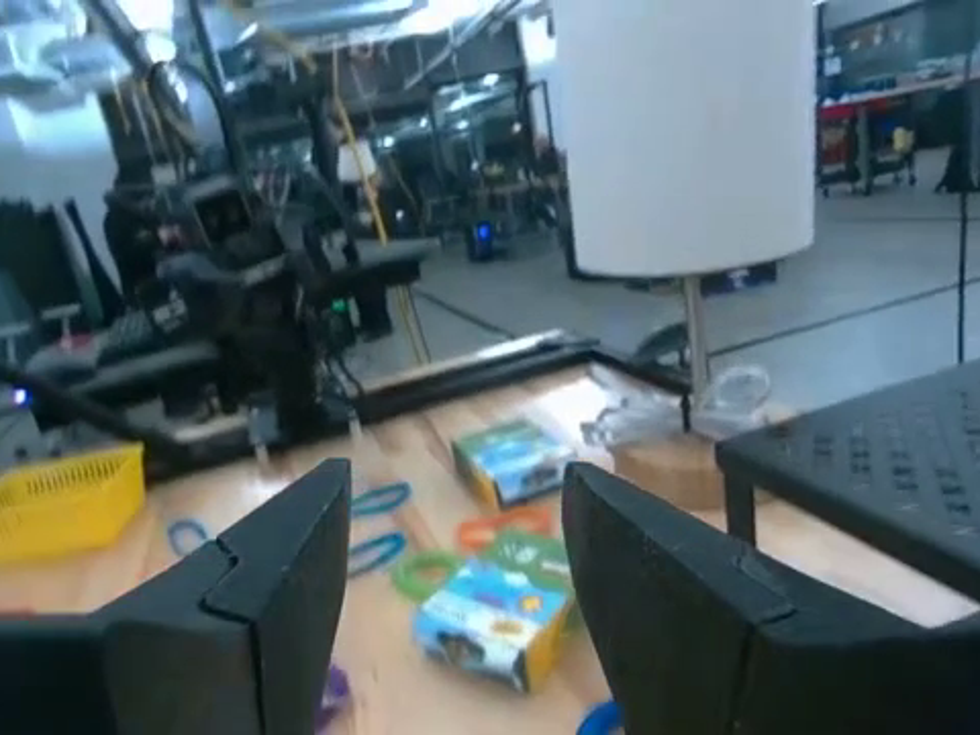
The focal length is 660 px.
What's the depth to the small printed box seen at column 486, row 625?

35.3 cm

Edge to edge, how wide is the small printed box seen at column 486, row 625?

7.6 cm

